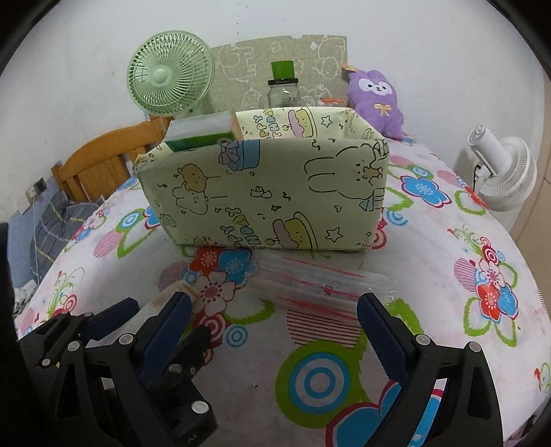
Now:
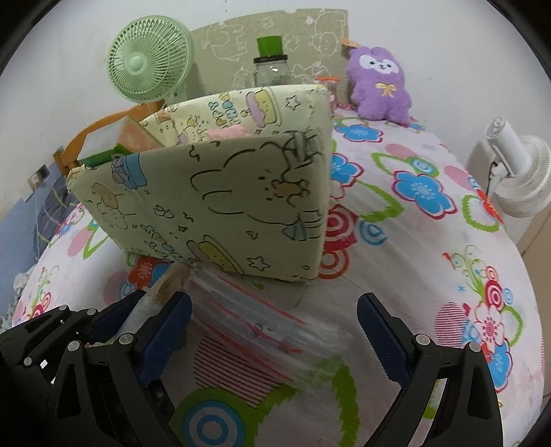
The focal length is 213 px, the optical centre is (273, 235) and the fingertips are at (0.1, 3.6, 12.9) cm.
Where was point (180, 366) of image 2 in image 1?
[274, 337]
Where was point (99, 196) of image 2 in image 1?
[181, 180]
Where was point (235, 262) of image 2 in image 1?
[313, 236]
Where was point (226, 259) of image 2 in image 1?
[307, 234]
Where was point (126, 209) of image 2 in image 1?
[215, 191]
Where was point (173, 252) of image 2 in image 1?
[251, 235]
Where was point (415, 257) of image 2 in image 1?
[429, 232]
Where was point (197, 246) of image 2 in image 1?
[283, 224]
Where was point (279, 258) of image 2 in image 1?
[351, 227]
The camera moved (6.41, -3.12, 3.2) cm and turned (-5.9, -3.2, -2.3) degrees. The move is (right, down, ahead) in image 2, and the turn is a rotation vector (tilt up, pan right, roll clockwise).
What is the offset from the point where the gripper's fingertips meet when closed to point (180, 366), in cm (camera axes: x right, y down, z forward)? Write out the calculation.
Same point in image 1: (274, 337)
Lens distortion: too large to triangulate
Depth by eye ≈ 10.5 cm
Right of the camera ≈ -5.9 cm
Down from the camera ≈ 8.2 cm
From the fingertips = (right, down, depth) − fingertips = (-5.9, 8.2, 10.5) − (0.1, 3.6, 12.9) = (-6.0, 4.6, -2.4) cm
Between the fingers? no
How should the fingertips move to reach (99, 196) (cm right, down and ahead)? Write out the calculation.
Same point in image 1: (181, 180)
Lens distortion: too large to triangulate
Depth by eye ≈ 10.9 cm
Right of the camera ≈ -12.2 cm
Down from the camera ≈ -2.7 cm
From the fingertips = (right, down, depth) − fingertips = (-12.2, -2.7, 10.9) − (0.1, 3.6, 12.9) = (-12.3, -6.3, -2.0) cm
Between the fingers? no
